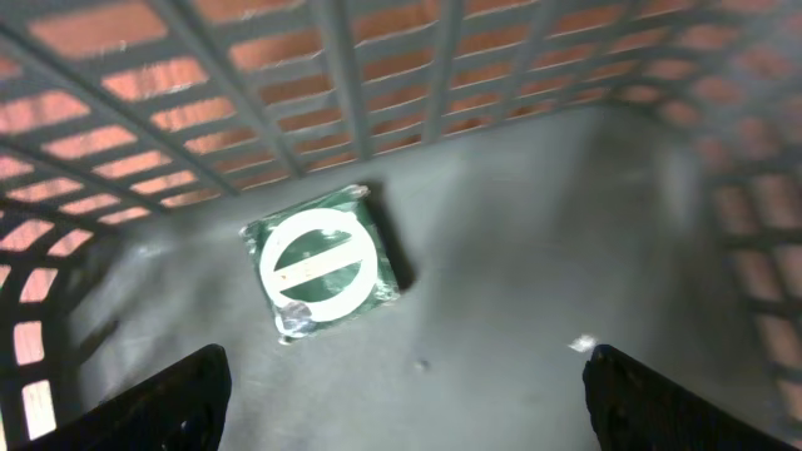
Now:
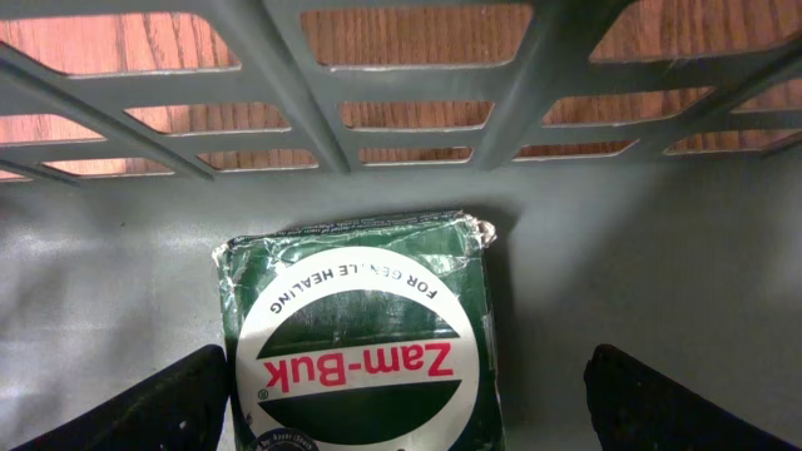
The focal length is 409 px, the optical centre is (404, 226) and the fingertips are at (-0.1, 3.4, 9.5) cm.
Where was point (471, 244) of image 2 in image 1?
[356, 195]
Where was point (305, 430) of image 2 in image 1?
[301, 299]
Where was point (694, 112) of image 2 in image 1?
[434, 116]
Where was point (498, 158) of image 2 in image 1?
[365, 155]
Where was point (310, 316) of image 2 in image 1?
[292, 247]
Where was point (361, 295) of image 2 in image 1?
[313, 232]
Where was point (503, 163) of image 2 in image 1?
[371, 157]
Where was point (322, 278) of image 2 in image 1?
[293, 228]
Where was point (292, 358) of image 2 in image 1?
[289, 268]
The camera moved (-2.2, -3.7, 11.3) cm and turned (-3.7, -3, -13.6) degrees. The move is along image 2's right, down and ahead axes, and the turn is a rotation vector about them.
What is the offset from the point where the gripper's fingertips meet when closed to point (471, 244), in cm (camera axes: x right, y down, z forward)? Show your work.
In image 1: (356, 195)
Lens distortion: small
Without the rotation = (356, 195) rotated by (3.7, 3, 13.6) degrees = (389, 161)
Disparity in y = 161 - 244 = -83 px
Pixels from centre = 161 - 226 = -65 px
Depth = (focal length * move down - pixels from centre * move ahead) / disparity = (409 * (-3.7) - (-65) * 11.3) / (-83) = (-1513.3 - (-734.5)) / (-83) = -778.8 / (-83) = 9.4 cm
Right of the camera = (x - centre x) * depth / focal length = (471 - 404) * 9.4 / 409 = 1.5 cm
Down from the camera = (y - centre y) * depth / focal length = (244 - 226) * 9.4 / 409 = 0.4 cm
From the fingertips = (right, down, depth) - fingertips = (1.5, 0.4, 9.4) - (-0.1, 3.4, 9.5) = (1.6, -3.0, -0.1) cm
Would the fingertips close on that exact spot? no
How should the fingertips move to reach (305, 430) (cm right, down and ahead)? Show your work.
In image 1: (301, 299)
Lens distortion: small
Without the rotation = (301, 299) rotated by (3.7, 3, 13.6) degrees = (313, 248)
Disparity in y = 248 - 430 = -182 px
Pixels from centre = 248 - 226 = 22 px
Depth = (focal length * move down - pixels from centre * move ahead) / disparity = (409 * (-3.7) - 22 * 11.3) / (-182) = (-1513.3 - 248.6) / (-182) = -1761.9 / (-182) = 9.7 cm
Right of the camera = (x - centre x) * depth / focal length = (305 - 404) * 9.7 / 409 = -2.3 cm
Down from the camera = (y - centre y) * depth / focal length = (430 - 226) * 9.7 / 409 = 4.8 cm
From the fingertips = (right, down, depth) - fingertips = (-2.3, 4.8, 9.7) - (-0.1, 3.4, 9.5) = (-2.2, 1.4, 0.2) cm
Would the fingertips close on that exact spot? maybe
